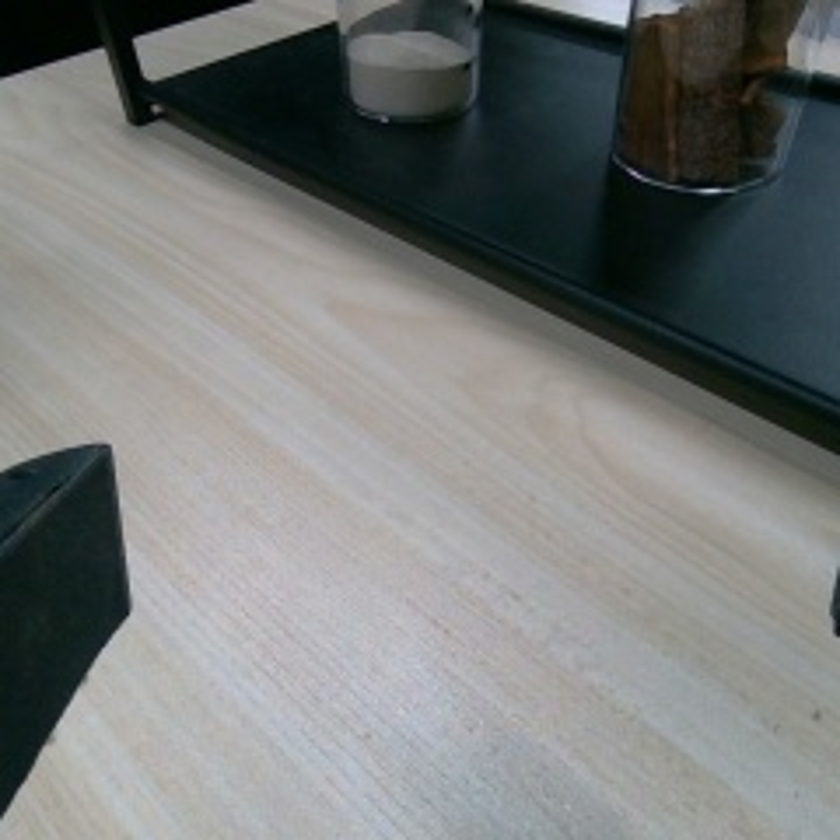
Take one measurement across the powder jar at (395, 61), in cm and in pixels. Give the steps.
Real span ≈ 5.5 cm
Edge pixels: (344, 61), (477, 61)
Apparent span = 477 - 344 = 133 px
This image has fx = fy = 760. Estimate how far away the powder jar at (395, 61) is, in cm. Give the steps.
Depth = focal length * real span / apparent span = 760 * 5.5 / 133 = 31.4 cm
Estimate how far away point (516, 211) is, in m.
0.27
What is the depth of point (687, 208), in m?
0.27
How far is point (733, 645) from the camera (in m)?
0.16
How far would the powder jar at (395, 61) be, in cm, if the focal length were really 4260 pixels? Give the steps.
Depth = focal length * real span / apparent span = 4260 * 5.5 / 133 = 176.2 cm
